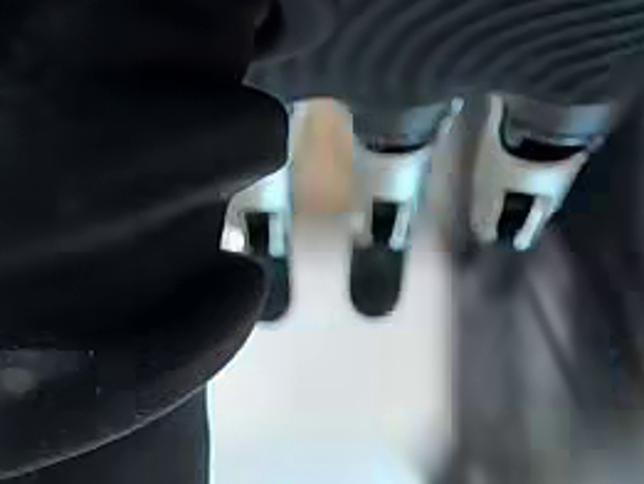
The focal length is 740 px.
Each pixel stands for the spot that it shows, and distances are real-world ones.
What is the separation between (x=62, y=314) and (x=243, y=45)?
0.03 metres

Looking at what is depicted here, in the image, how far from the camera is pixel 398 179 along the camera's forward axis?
16.6cm

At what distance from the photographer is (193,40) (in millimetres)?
59

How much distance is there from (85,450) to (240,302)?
1.8 cm

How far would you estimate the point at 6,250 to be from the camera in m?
0.05

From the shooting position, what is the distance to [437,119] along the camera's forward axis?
0.497 feet

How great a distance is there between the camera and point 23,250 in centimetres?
4.8

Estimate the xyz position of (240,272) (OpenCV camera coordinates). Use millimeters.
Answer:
(-7, 3, 64)

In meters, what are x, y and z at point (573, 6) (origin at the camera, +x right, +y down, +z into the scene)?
(0.027, -0.024, 0.089)

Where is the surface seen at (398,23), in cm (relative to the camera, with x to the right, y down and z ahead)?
(0.8, -2.3, 8.9)

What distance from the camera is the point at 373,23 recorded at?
0.09 m

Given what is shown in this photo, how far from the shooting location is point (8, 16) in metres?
0.05

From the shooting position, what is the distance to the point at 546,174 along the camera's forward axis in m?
0.14

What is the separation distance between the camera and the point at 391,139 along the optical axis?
157 mm

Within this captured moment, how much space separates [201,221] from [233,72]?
0.01 metres
